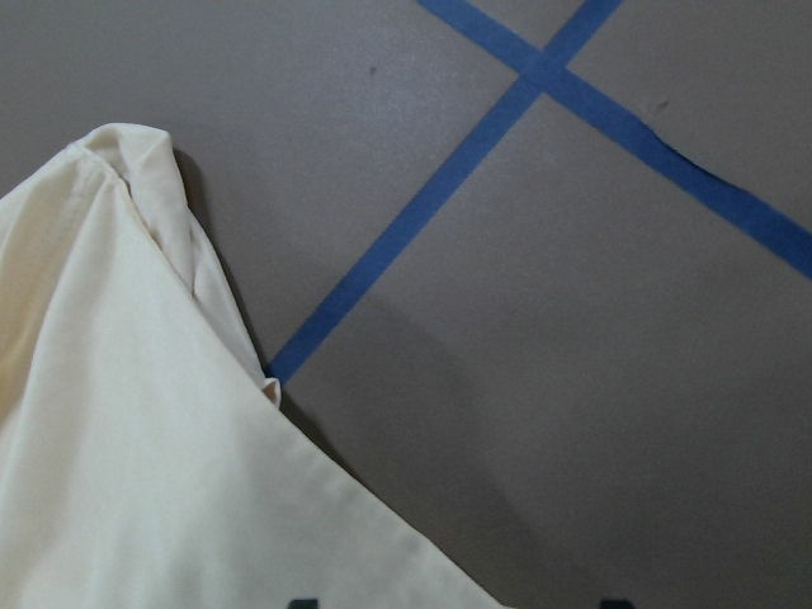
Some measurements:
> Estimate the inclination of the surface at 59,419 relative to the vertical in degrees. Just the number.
81
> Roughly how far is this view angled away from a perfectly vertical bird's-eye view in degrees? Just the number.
23
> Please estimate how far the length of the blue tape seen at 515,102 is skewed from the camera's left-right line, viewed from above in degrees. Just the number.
45
